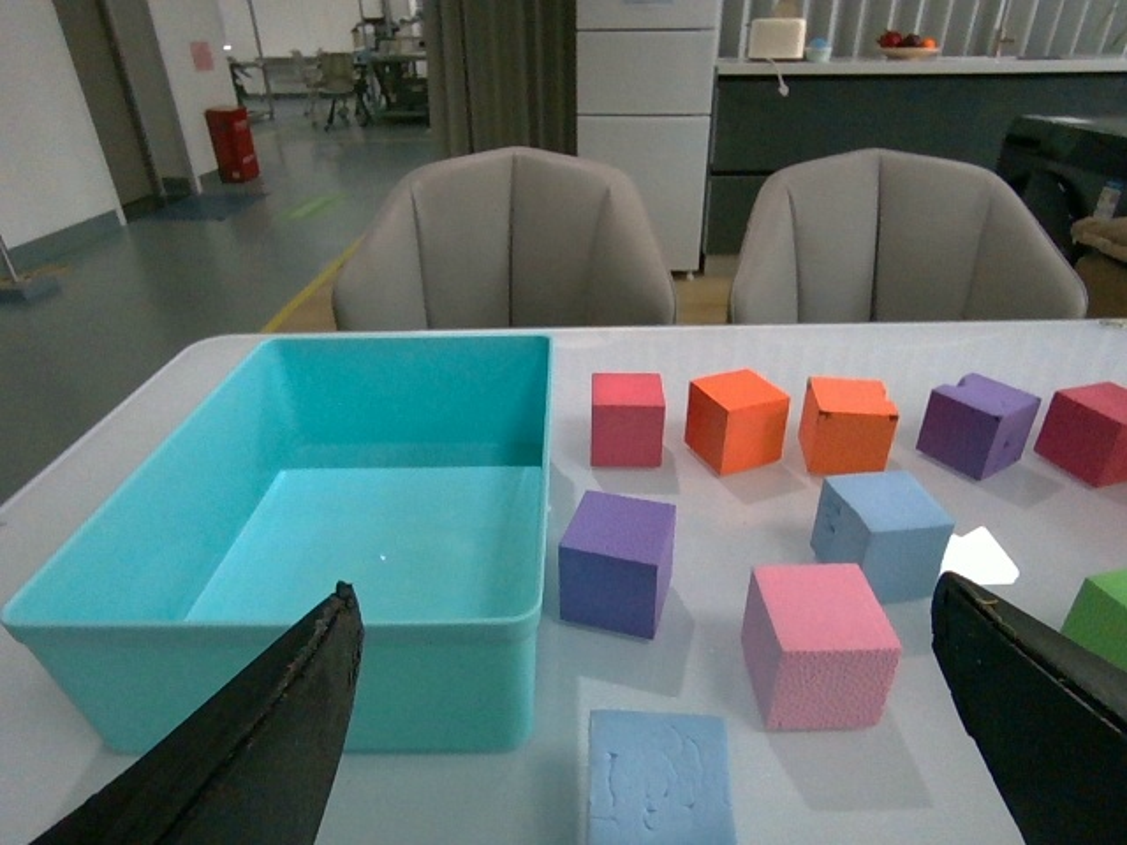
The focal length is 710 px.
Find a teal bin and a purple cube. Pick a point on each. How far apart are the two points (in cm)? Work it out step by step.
Teal bin: at (377, 465), depth ≈ 58.8 cm
Purple cube: at (617, 546), depth ≈ 40.2 cm
Offset in the image plane ≈ 19.0 cm
Depth offset = 58.8 − 40.2 = 18.6 cm
Distance = √(offset in the image plane² + depth offset²) = √(19.0² + 18.6²) = 26.6 cm
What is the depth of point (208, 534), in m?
0.47
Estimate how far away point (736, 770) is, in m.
0.35
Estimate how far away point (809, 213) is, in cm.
98.9
